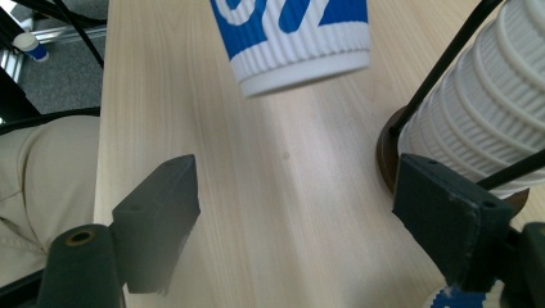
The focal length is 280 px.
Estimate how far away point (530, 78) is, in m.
0.107
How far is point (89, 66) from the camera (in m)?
1.145
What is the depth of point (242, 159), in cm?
22.3
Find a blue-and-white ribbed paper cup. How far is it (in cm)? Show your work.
Position in the image: (297, 41)
Edge pixels: (226, 48), (369, 48)
Size in the image = 369 - 226 = 143 px
Physical size ≈ 5.4 cm
Distance from the camera = focal length × physical size / size in the image = 280 × 5.4 / 143 = 10.6 cm
